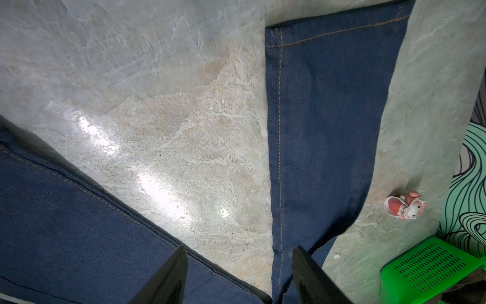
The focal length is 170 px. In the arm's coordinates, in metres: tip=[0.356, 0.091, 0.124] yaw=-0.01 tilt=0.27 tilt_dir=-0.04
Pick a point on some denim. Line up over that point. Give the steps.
Denim: pixel (331, 55)
Spot straight below the gripper: (209, 156)
Gap right in the picture ≈ 0.135 m
Gap up in the picture ≈ 0.095 m
Picture right, in the arm's axes = (cos(yaw), sin(yaw)) = (cos(-0.01), sin(-0.01)) = (1.000, -0.010)
Picture up, in the arm's axes = (-sin(yaw), cos(yaw)) = (0.010, 1.000)
Move = gap right × picture right + gap up × picture up = 0.135 × (1.000, -0.010) + 0.095 × (0.010, 1.000) = (0.136, 0.094) m
Target = tip + move = (0.356, 0.091) + (0.136, 0.094) = (0.492, 0.185) m
Distance to move = √(0.136² + 0.094²) = 0.165 m
Lined up before the move (within 0.02 m)? 0.165 ≥ 0.02, so no
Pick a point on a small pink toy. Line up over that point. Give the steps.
Small pink toy: pixel (405, 207)
Spot straight below the gripper: (209, 156)
Gap right in the picture ≈ 0.349 m
Gap up in the picture ≈ -0.135 m
Picture right, in the arm's axes = (cos(yaw), sin(yaw)) = (cos(-0.01), sin(-0.01)) = (1.000, -0.010)
Picture up, in the arm's axes = (-sin(yaw), cos(yaw)) = (0.010, 1.000)
Move = gap right × picture right + gap up × picture up = 0.349 × (1.000, -0.010) + (-0.135) × (0.010, 1.000) = (0.348, -0.138) m
Target = tip + move = (0.356, 0.091) + (0.348, -0.138) = (0.704, -0.047) m
Distance to move = √(0.348² + (-0.138)²) = 0.374 m
Lined up before the move (within 0.02 m)? 0.374 ≥ 0.02, so no
